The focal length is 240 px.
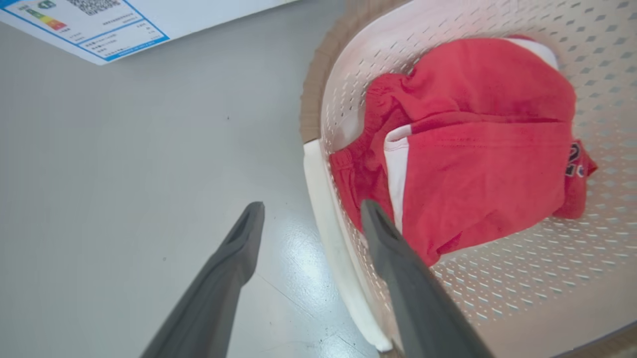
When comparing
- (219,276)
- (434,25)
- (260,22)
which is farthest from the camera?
(260,22)

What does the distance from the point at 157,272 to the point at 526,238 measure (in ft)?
1.321

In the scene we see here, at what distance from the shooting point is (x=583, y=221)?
0.220 meters

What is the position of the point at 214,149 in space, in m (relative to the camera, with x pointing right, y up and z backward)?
(-0.118, 0.025, -0.276)

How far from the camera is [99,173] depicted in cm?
28.6

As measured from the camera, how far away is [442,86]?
7.24 inches

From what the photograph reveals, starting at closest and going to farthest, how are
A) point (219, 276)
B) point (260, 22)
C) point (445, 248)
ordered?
point (219, 276) → point (445, 248) → point (260, 22)

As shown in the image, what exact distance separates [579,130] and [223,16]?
375 millimetres

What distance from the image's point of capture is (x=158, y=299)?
0.288 meters

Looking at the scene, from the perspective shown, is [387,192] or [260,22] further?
[260,22]

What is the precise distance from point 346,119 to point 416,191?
89mm

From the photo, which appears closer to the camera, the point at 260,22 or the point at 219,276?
the point at 219,276

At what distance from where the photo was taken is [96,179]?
287 mm

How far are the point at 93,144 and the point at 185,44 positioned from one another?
16.6 cm

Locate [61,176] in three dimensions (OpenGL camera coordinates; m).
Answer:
(-0.323, -0.006, -0.291)

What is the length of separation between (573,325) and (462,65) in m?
0.197

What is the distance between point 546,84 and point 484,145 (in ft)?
0.256

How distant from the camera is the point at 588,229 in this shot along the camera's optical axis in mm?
210

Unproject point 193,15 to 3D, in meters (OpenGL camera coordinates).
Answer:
(-0.122, 0.153, -0.232)

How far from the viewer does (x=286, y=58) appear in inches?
10.41

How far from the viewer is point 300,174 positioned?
0.269m

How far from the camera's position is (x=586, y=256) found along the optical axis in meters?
0.192

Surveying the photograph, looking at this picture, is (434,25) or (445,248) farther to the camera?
(445,248)
